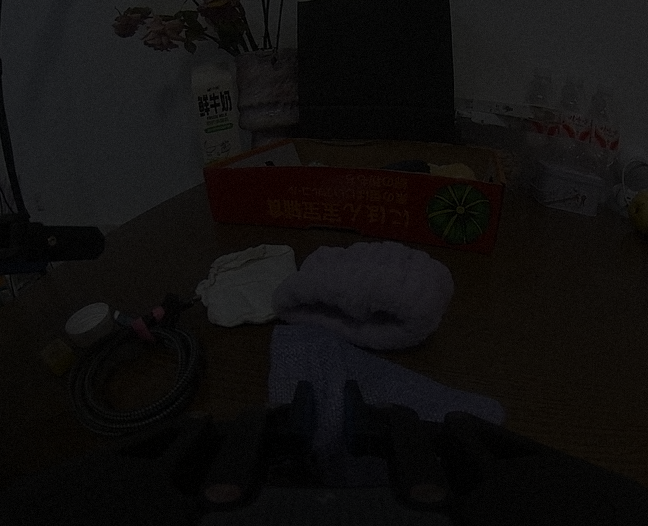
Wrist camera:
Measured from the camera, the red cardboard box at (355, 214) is 0.338 metres away.
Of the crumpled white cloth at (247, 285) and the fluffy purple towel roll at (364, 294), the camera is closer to the fluffy purple towel roll.
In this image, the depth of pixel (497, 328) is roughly 0.208 metres.
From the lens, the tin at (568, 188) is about 0.415 metres away.
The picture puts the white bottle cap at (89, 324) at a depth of 0.215 metres.
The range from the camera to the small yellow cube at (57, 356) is 0.189 metres.
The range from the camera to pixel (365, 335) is 0.187 metres.
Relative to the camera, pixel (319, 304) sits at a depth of 0.196 metres.
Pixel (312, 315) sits 0.198 metres from the camera.
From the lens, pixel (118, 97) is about 0.784 metres away.
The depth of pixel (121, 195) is 0.945 metres.
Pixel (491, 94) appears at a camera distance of 0.518 metres.
